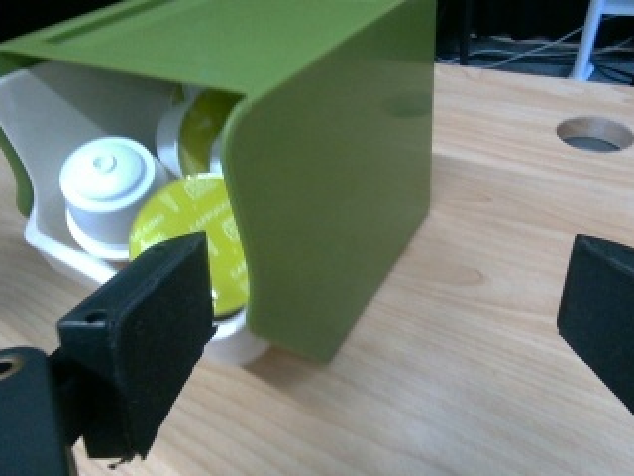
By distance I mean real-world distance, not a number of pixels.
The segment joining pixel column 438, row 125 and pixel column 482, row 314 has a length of 18.3 cm.
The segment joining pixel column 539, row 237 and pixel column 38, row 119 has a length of 25.0 cm.
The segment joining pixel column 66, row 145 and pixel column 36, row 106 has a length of 2.0 cm.
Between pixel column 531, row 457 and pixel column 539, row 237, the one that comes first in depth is pixel column 531, row 457.
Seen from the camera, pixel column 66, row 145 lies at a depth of 20.1 cm.
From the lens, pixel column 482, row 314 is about 20.0 cm away.
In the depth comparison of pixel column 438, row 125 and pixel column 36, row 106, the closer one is pixel column 36, row 106.
